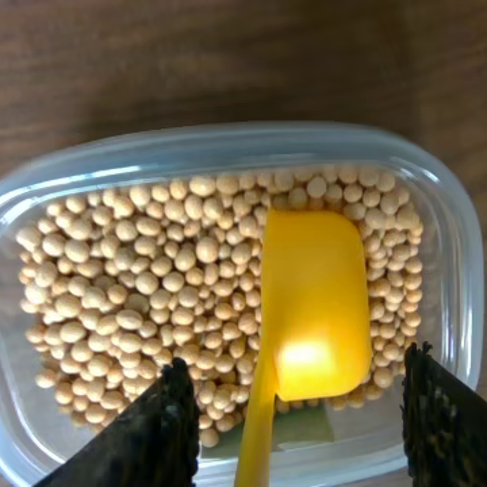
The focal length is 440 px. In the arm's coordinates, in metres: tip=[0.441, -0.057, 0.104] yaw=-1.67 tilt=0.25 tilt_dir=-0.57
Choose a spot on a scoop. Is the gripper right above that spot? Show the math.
Scoop: pixel (315, 346)
Where the gripper would land: (274, 345)
Offset right in the image ≈ 0.011 m
Offset up in the image ≈ 0.000 m
Image right, in the arm's axes = (cos(yaw), sin(yaw)) = (cos(-1.67), sin(-1.67)) = (-0.099, -0.995)
Image up, in the arm's axes = (-sin(yaw), cos(yaw)) = (0.995, -0.099)
Move = offset right * image right + offset up * image up = 0.011 * (-0.099, -0.995) + 0.000 * (0.995, -0.099) = (-0.001, -0.011) m
Goal = tip + move = (0.441, -0.057) + (-0.001, -0.011) = (0.440, -0.068) m
Length of the move = sqrt((-0.001)^2 + (-0.011)^2) = 0.011 m
Lined up (within 0.02 m)? 0.011 < 0.02, so yes
